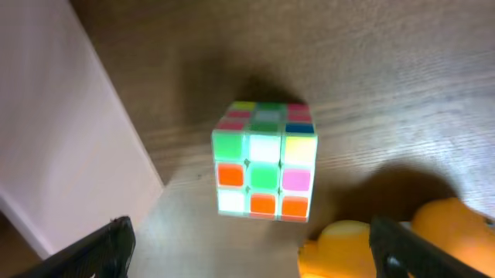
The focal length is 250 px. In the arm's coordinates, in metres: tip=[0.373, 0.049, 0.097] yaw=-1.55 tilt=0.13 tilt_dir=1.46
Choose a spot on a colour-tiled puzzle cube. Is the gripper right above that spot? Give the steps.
Colour-tiled puzzle cube: at (264, 134)
Spot straight below the gripper: (257, 164)
Offset right in the picture ≈ 0.003 m
Offset up in the picture ≈ 0.018 m
Picture right, in the arm's axes = (cos(yaw), sin(yaw)) = (cos(-1.55), sin(-1.55)) = (0.021, -1.000)
Picture up, in the arm's axes = (-sin(yaw), cos(yaw)) = (1.000, 0.021)
Move = offset right * picture right + offset up * picture up = 0.003 * (0.021, -1.000) + 0.018 * (1.000, 0.021) = (0.018, -0.003) m
Goal = tip + move = (0.373, 0.049) + (0.018, -0.003) = (0.391, 0.046) m
Distance to move = sqrt(0.018^2 + (-0.003)^2) = 0.018 m
Lined up (within 0.02 m)? 0.018 < 0.02, so yes
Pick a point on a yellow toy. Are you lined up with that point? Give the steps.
Yellow toy: at (336, 257)
Spot straight below the gripper: (257, 164)
Offset right in the picture ≈ 0.057 m
Offset up in the picture ≈ -0.079 m
Picture right, in the arm's axes = (cos(yaw), sin(yaw)) = (cos(-1.55), sin(-1.55)) = (0.021, -1.000)
Picture up, in the arm's axes = (-sin(yaw), cos(yaw)) = (1.000, 0.021)
Move = offset right * picture right + offset up * picture up = 0.057 * (0.021, -1.000) + (-0.079) * (1.000, 0.021) = (-0.078, -0.059) m
Goal = tip + move = (0.373, 0.049) + (-0.078, -0.059) = (0.295, -0.010) m
Distance to move = sqrt((-0.078)^2 + (-0.059)^2) = 0.098 m
Lined up (within 0.02 m)? 0.098 >= 0.02, so no
